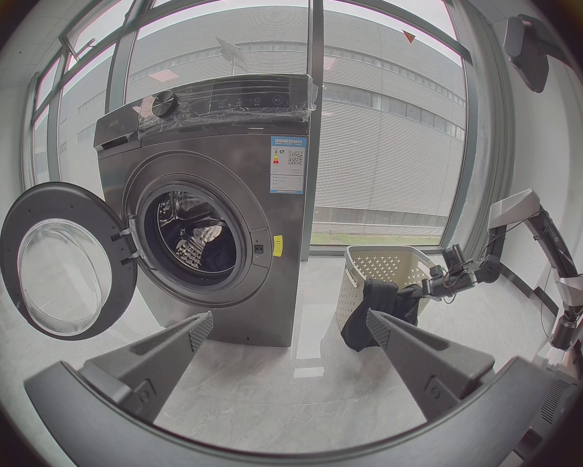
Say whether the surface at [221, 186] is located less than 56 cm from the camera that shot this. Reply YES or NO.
YES.

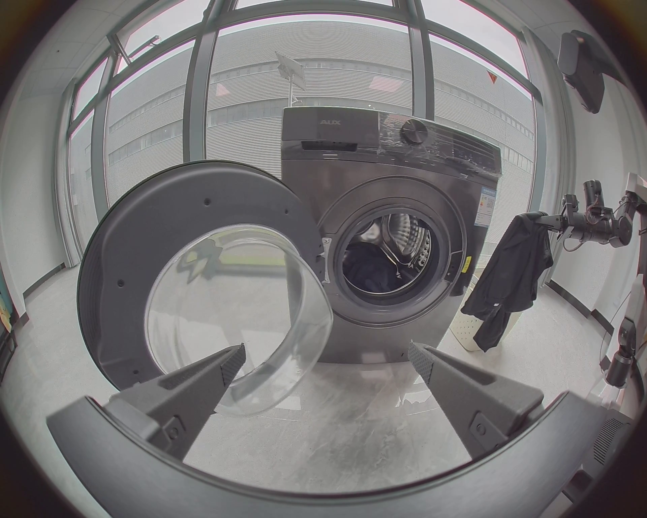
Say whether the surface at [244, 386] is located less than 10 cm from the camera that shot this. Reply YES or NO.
NO.

